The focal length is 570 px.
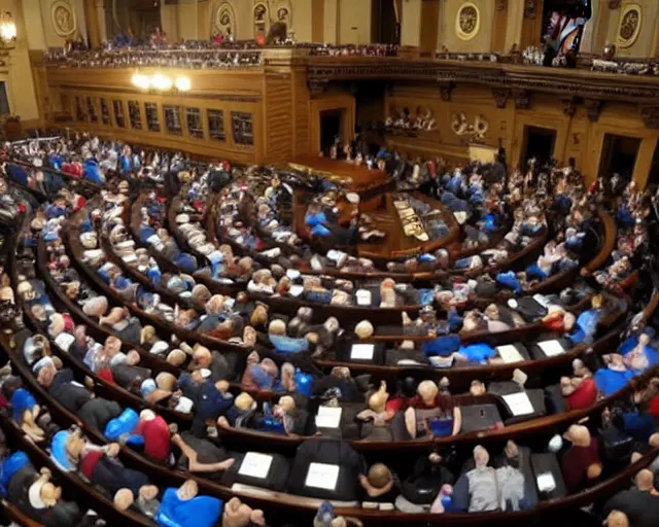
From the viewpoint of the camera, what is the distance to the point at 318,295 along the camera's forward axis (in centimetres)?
745

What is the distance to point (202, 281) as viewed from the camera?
8.26 metres

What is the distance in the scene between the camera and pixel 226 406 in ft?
17.8

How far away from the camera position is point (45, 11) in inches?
845

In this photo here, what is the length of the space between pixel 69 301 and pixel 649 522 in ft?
22.6

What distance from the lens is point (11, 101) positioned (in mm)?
21422

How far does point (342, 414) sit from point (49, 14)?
2221 centimetres

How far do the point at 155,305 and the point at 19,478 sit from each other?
303cm

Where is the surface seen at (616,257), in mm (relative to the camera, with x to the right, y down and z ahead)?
(4257, -84, 8516)

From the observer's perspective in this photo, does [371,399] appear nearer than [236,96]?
Yes

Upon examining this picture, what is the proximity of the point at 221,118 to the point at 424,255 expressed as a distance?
9.29 m

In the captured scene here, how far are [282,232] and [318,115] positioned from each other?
20.8 feet

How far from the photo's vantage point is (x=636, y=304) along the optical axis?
7766 millimetres

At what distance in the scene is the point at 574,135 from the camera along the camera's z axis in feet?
44.7

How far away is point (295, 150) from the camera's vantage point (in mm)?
15664

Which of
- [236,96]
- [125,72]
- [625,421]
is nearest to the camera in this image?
[625,421]

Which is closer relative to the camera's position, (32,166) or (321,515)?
(321,515)

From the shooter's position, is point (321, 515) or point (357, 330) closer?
point (321, 515)

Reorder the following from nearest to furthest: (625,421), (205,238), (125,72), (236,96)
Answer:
(625,421) < (205,238) < (236,96) < (125,72)

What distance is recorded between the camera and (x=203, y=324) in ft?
22.4

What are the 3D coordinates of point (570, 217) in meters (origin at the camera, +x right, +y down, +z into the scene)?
(4.28, -0.81, 10.16)

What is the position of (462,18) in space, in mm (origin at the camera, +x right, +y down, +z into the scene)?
(3789, -6977, 16297)

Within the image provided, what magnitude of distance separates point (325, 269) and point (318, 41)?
1267 cm
